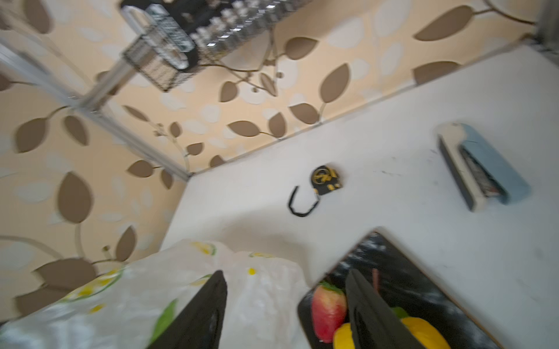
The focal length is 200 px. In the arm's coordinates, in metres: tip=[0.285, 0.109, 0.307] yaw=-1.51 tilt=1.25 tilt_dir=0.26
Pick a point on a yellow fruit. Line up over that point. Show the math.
Yellow fruit: pixel (426, 333)
Spot straight below the gripper: (386, 332)
Gap right in the image ~ 0.051 m
Gap up in the image ~ -0.007 m
Image right, in the arm's axes = (cos(yaw), sin(yaw)) = (cos(-1.51), sin(-1.51)) = (0.061, -0.998)
Image up, in the arm's axes = (-sin(yaw), cos(yaw)) = (0.998, 0.061)
Move = gap right * image right + gap up * image up = 0.051 * (0.061, -0.998) + (-0.007) * (0.998, 0.061) = (-0.004, -0.051) m
Goal = tip + move = (0.285, 0.109) + (-0.004, -0.051) = (0.281, 0.058) m
Distance to move = sqrt((-0.004)**2 + (-0.051)**2) = 0.051 m
Lined up already (within 0.02 m)? 0.051 >= 0.02, so no
